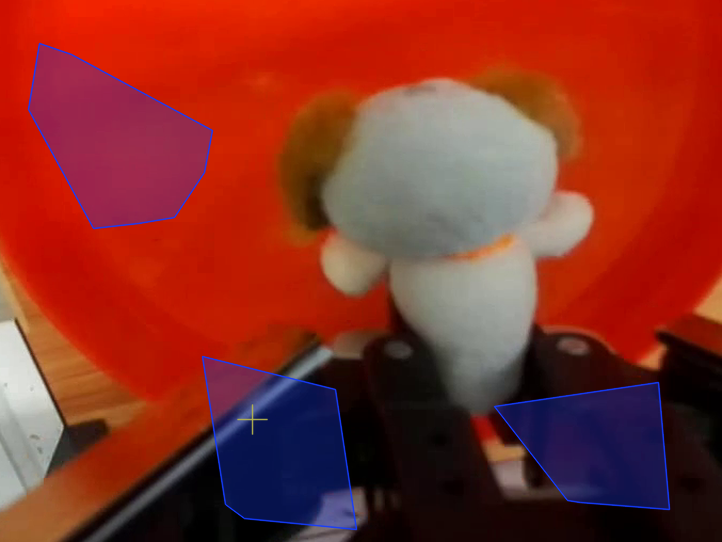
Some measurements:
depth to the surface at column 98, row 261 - 21cm
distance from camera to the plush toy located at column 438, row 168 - 13cm
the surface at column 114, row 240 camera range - 21cm
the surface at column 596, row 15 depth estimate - 19cm
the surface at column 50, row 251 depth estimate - 20cm
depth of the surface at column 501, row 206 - 13cm
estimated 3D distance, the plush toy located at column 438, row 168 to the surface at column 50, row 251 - 12cm
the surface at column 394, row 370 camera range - 12cm
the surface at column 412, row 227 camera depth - 13cm
